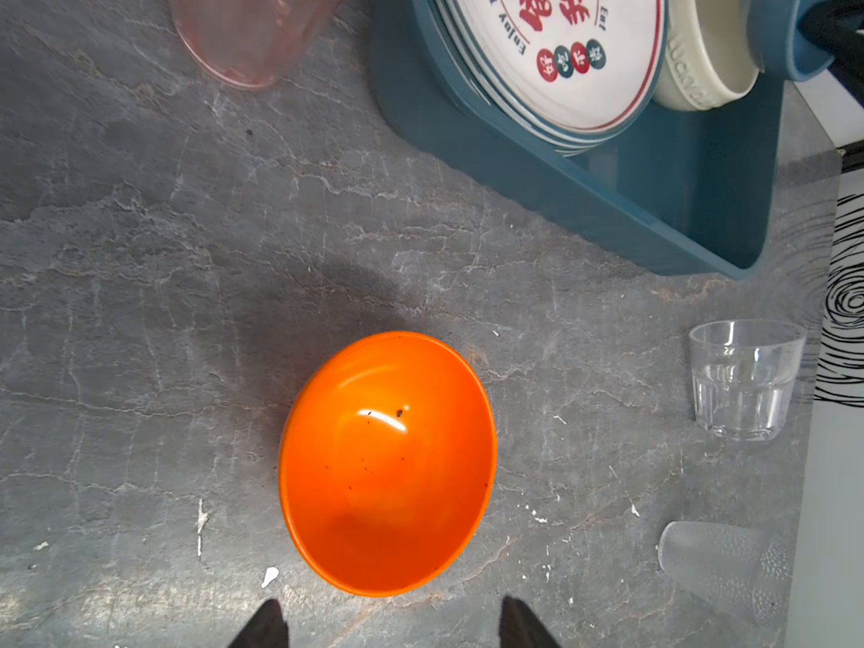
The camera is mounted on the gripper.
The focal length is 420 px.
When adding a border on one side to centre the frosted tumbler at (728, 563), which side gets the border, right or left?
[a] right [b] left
a
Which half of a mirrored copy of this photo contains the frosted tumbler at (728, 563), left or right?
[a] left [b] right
a
